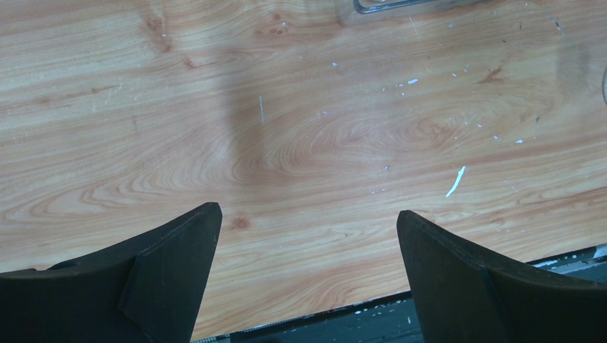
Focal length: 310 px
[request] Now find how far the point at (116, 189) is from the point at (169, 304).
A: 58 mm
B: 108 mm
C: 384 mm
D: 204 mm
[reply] D
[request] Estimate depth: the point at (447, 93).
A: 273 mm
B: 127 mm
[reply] A
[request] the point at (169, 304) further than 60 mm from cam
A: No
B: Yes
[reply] B
